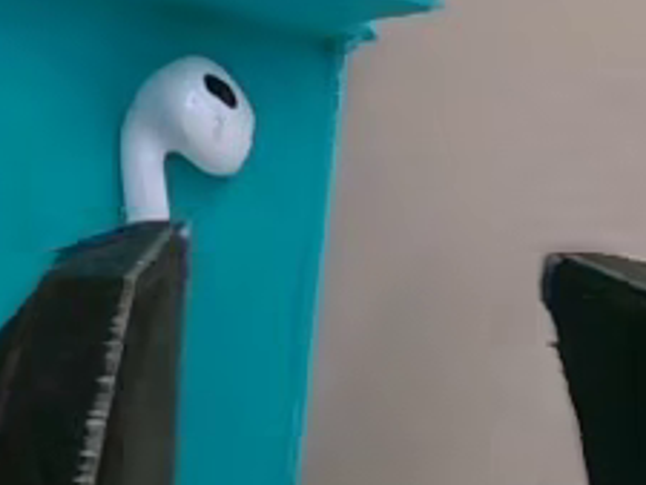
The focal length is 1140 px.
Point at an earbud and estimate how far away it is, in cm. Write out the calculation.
Location: (185, 127)
Edge pixels: (122, 171), (242, 92)
Apparent size = √((242 - 122)² + (171 - 92)²) = 144 px
True size ≈ 2.0 cm
Depth = focal length · true size / apparent size = 1140 · 2.0 / 144 = 15.8 cm
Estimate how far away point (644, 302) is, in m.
0.083
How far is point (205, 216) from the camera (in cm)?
15.9
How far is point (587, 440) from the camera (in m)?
0.092
